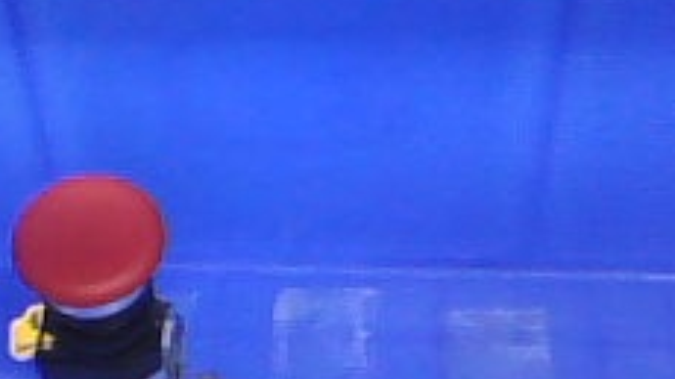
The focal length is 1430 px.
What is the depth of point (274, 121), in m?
0.37
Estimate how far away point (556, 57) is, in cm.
34.4
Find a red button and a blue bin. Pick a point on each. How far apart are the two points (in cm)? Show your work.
Red button: at (92, 233), depth ≈ 33.8 cm
Blue bin: at (652, 151), depth ≈ 36.4 cm
Offset in the image plane ≈ 14.1 cm
Depth offset = 36.4 - 33.8 = 2.6 cm
Distance = √(offset in the image plane² + depth offset²) = √(14.1² + 2.6²) = 14.3 cm
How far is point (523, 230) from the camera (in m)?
0.39
